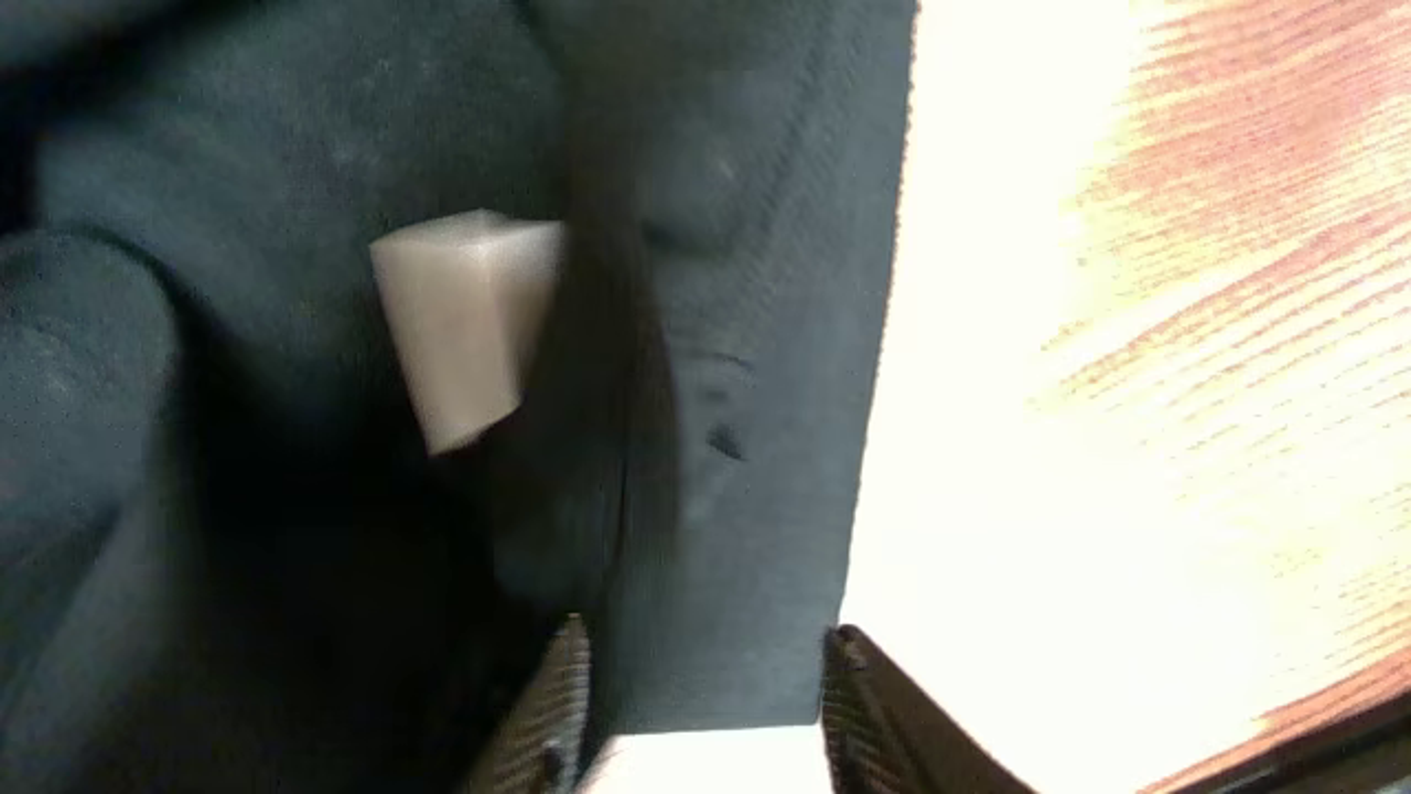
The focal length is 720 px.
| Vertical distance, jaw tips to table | 4 inches. |
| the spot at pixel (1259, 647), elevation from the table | 0 inches. |
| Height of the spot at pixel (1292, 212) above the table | 0 inches. |
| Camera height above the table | 7 inches. |
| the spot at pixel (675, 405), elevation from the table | 1 inch. |
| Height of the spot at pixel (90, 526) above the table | 1 inch. |
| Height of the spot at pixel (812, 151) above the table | 1 inch. |
